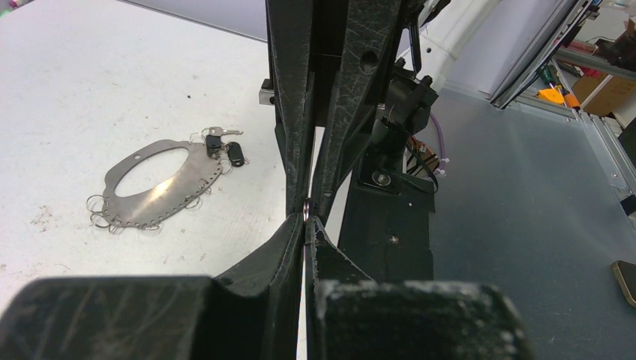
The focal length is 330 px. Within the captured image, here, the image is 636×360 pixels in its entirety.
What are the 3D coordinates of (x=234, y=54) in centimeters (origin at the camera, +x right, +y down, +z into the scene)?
(-16.8, -26.6, 66.4)

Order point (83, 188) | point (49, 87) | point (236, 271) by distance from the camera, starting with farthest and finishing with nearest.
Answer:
1. point (49, 87)
2. point (83, 188)
3. point (236, 271)

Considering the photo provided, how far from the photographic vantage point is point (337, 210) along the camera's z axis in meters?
0.47

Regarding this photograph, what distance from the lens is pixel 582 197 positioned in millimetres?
591

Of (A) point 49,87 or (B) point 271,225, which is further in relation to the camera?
(A) point 49,87

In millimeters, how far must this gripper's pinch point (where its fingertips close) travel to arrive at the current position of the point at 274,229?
290

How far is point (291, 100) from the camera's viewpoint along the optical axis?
0.496ft

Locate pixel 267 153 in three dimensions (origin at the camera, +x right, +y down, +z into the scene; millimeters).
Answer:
(-77, -48, 512)

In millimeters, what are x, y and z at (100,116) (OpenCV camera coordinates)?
(-332, -104, 496)

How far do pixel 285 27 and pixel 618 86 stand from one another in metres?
2.94

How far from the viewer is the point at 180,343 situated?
0.03 meters

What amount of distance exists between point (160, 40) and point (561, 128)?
888 millimetres

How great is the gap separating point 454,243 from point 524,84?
0.45 meters

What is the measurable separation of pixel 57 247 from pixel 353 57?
1.312ft

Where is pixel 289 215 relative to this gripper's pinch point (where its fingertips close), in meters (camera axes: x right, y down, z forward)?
(-0.007, -0.002, 0.000)

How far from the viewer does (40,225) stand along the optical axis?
14.77 inches

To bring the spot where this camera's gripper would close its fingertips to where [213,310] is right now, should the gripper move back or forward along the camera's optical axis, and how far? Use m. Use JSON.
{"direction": "back", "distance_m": 0.110}

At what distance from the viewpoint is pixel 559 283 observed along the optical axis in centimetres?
46.2

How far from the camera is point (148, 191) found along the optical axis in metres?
0.43

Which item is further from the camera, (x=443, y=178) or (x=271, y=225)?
(x=443, y=178)

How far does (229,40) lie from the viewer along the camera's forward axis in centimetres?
69.6

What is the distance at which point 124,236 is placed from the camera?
1.267ft

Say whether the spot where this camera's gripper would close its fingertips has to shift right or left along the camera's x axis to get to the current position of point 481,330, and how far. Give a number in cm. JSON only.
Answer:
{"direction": "right", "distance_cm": 2.1}

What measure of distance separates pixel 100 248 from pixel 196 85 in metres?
0.33

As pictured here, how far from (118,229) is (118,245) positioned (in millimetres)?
22

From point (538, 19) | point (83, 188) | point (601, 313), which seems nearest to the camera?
point (83, 188)

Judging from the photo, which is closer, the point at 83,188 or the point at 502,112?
the point at 83,188
